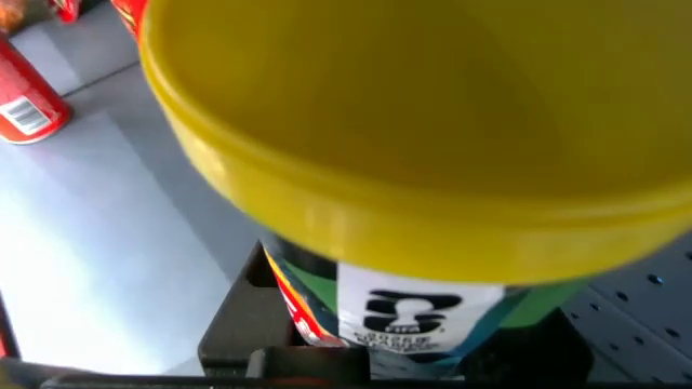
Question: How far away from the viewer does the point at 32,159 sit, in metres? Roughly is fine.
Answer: 0.35 m

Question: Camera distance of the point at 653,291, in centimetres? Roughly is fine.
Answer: 18 cm

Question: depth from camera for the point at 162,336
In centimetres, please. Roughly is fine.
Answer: 25 cm

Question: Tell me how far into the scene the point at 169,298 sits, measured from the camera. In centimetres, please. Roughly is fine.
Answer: 26 cm

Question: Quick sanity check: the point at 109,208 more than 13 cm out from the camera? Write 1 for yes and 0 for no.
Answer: 1

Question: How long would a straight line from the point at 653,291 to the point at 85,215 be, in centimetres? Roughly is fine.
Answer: 40 cm

